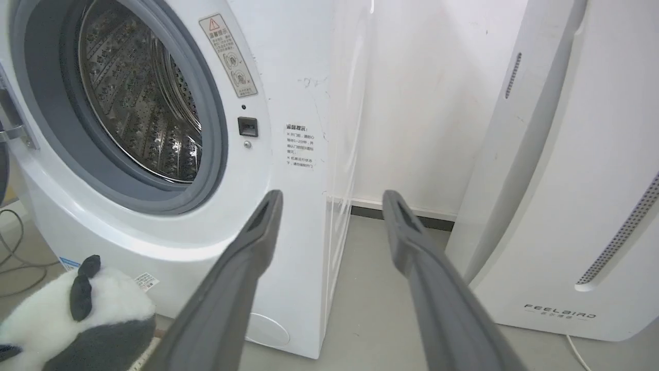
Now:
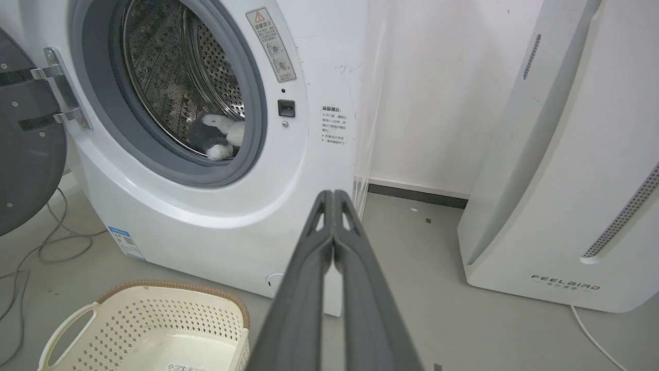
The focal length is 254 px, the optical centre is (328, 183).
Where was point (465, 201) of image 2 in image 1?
[452, 223]
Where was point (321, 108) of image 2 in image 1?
[285, 126]
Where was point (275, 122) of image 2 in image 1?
[236, 142]
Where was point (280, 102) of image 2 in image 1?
[240, 119]
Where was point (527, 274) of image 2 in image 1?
[519, 303]
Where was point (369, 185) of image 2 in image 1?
[353, 208]
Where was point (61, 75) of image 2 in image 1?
[3, 89]
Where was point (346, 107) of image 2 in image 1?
[313, 126]
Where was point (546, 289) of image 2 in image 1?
[540, 319]
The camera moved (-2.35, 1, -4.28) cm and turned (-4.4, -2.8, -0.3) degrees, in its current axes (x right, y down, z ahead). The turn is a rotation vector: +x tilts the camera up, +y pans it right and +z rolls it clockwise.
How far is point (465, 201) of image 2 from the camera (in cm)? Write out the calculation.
Same point in image 1: (452, 223)
Lens distortion: small
With the camera's turn undone = (452, 223) rotated by (4.4, 2.8, 0.3) degrees = (466, 205)
Parallax in y = 205 - 201 = 4 px, too small to triangulate
Estimated depth ≈ 89.8 cm
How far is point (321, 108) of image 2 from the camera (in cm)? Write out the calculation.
Same point in image 1: (285, 126)
Lens distortion: small
With the camera's turn undone = (285, 126) rotated by (4.4, 2.8, 0.3) degrees = (297, 105)
Parallax in x = 297 - 321 = -24 px
Pixels from centre = 297 - 328 = -31 px
Depth = (focal length · move right - pixels from centre · move ahead) / parallax = (254 · (-2.35) - (-31) · (-4.28)) / (-24) = (-596.9 - 132.68) / (-24) = -729.58 / (-24) = 30.4 cm
